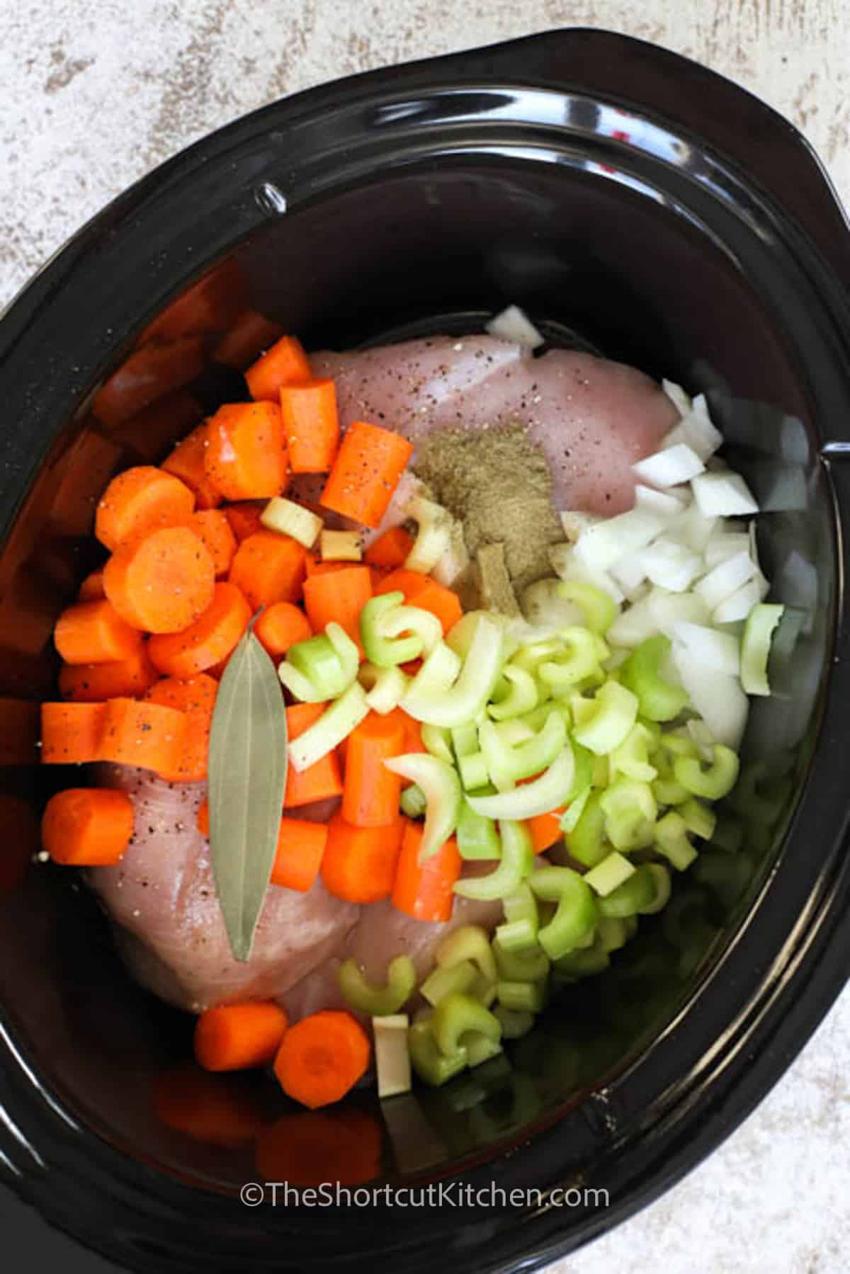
| the raw chicken breast seen at [507, 392] z-depth | 554 millimetres |
| the spot at [634, 682] range from camera | 530 millimetres |
| d(the raw chicken breast seen at [507, 392], the spot at [501, 503]) | 38 millimetres |
| real distance the orange carrot round seen at [372, 772] to the chopped celery seen at [435, 795] | 20 millimetres |
| depth at the bay leaf | 521 millimetres |
